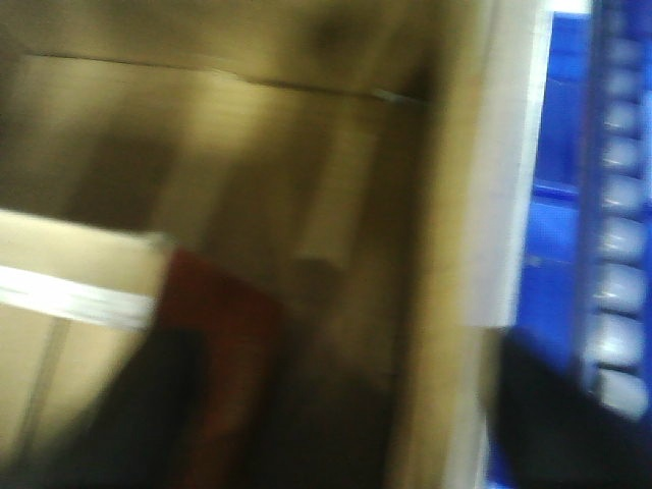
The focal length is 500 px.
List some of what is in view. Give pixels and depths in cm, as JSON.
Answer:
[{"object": "cardboard wall", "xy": [447, 255], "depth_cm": 13.0}]

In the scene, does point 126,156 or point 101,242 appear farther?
point 126,156

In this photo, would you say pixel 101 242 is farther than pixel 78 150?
No

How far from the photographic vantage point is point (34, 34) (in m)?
0.362

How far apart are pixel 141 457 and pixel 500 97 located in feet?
0.359

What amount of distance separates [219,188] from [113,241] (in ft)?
0.669

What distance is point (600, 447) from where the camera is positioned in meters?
0.070

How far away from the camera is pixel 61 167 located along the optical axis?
34.9 cm

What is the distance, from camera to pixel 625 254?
329 mm

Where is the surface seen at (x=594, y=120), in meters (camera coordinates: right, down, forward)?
(0.197, -0.079, 0.375)

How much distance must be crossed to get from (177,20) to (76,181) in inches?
4.99

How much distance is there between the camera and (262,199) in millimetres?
324

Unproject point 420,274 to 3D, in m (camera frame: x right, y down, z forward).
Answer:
(0.047, 0.024, 0.252)

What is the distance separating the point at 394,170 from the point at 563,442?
0.839 ft

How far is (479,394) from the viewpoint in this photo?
97 mm

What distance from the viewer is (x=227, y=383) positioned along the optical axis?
0.549 feet

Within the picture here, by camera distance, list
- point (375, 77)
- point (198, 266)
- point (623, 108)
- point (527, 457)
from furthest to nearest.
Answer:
point (623, 108) → point (375, 77) → point (198, 266) → point (527, 457)

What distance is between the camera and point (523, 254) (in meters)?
0.455
